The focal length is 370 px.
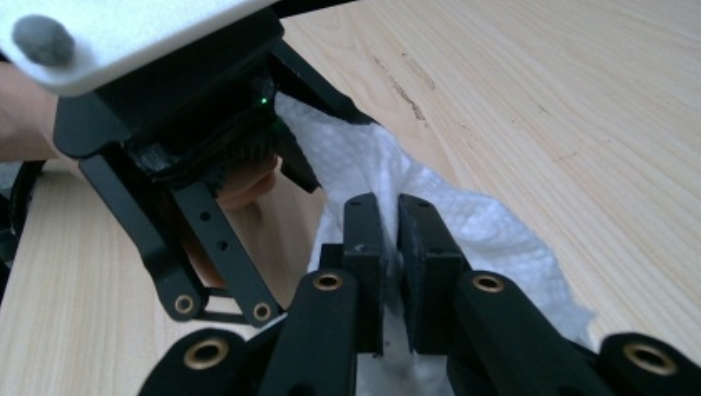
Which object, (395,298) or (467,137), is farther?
(467,137)

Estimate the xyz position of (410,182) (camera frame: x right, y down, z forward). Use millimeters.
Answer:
(17, -4, 103)

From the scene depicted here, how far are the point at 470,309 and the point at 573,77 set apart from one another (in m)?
0.280

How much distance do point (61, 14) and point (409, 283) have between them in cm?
8.4

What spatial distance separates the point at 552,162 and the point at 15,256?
321mm

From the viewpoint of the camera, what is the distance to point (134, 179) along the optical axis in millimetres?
113

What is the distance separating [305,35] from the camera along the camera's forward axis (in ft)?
1.126

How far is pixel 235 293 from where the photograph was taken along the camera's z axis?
11.1 cm

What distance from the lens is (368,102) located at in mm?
271

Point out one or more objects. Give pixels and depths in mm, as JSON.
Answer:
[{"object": "wipe", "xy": [506, 239], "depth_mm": 100}]

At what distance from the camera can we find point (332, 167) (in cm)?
10.5

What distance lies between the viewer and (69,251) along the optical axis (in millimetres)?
206

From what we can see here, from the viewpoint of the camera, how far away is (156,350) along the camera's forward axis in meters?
0.168

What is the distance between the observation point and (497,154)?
229 mm

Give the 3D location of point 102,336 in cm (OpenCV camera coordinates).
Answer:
(-12.0, 6.7, 17.4)

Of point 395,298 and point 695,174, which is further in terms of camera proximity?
point 695,174

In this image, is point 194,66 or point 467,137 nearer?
point 194,66

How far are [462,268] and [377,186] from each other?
36 mm
